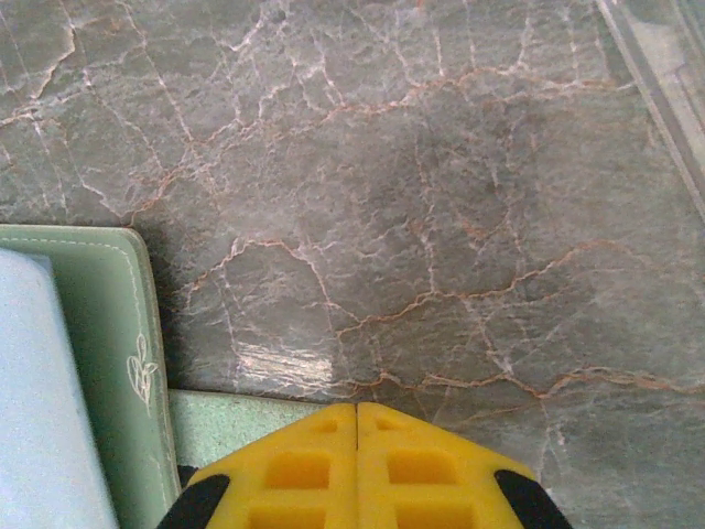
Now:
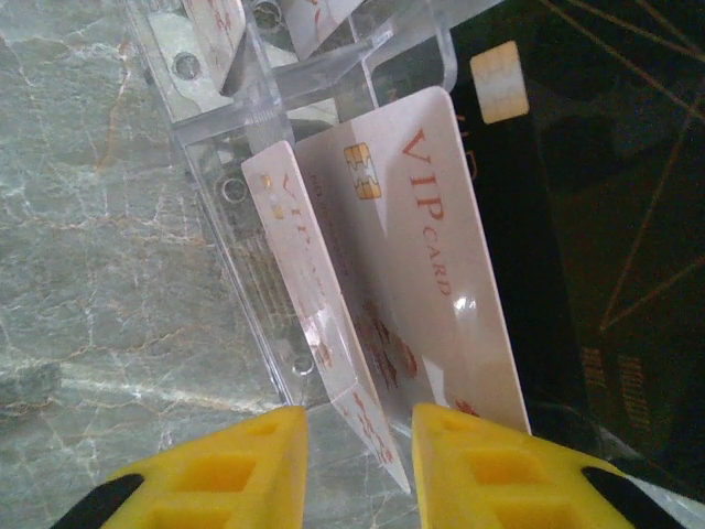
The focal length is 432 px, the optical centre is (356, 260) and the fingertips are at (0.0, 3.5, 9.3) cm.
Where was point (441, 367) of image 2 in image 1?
out of view
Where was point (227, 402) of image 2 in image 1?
[664, 377]
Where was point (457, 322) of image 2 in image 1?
out of view
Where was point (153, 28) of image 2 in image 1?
out of view
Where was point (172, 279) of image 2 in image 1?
[555, 163]
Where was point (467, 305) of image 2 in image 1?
out of view
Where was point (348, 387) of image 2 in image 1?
out of view
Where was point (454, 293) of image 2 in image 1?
out of view
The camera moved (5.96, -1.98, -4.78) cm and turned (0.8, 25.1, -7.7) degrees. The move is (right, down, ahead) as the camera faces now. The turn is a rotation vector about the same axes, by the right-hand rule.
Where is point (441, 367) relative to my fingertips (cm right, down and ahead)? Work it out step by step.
Match in image 1: out of view, so can't triangulate
Estimated depth ≈ 9.0 cm
Right of the camera = (x − centre x) × depth ÷ focal length = (441 − 356) × 9.0 ÷ 432 = 1.8 cm
Down from the camera = (y − centre y) × depth ÷ focal length = (367 − 260) × 9.0 ÷ 432 = 2.2 cm
From the fingertips = (right, down, depth) − fingertips = (1.8, 2.2, 9.0) − (0.0, 3.5, 9.3) = (1.8, -1.3, -0.3) cm
Between the fingers? maybe
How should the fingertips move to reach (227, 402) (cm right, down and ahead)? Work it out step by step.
Match in image 1: (664, 377)
Lens distortion: small
With the camera's turn undone = (664, 377) rotated by (-0.8, -25.1, 7.7) degrees = (422, 386)
Disparity in x = 422 − 227 = 195 px
Pixels from centre = 422 − 356 = 66 px
Depth = (focal length × move right − pixels from centre × move ahead) ÷ disparity = (432 × 5.96 − 66 × (-4.78)) ÷ 195 = (2574.72 − (-315.48)) ÷ 195 = 2890.2 ÷ 195 = 14.8 cm
Right of the camera = (x − centre x) × depth ÷ focal length = (227 − 356) × 14.8 ÷ 432 = -4.4 cm
Down from the camera = (y − centre y) × depth ÷ focal length = (402 − 260) × 14.8 ÷ 432 = 4.9 cm
From the fingertips = (right, down, depth) − fingertips = (-4.4, 4.9, 14.8) − (0.0, 3.5, 9.3) = (-4.4, 1.4, 5.5) cm
Between the fingers? no
